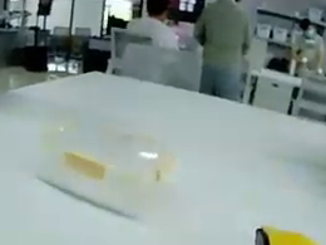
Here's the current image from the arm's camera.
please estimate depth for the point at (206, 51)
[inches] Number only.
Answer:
95.9
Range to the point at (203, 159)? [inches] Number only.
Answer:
21.7
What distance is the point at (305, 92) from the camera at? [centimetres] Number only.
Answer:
283.1
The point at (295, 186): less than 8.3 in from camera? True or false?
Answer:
False.
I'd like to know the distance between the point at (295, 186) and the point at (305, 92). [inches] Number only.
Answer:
109.6
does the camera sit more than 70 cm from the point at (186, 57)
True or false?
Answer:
True.
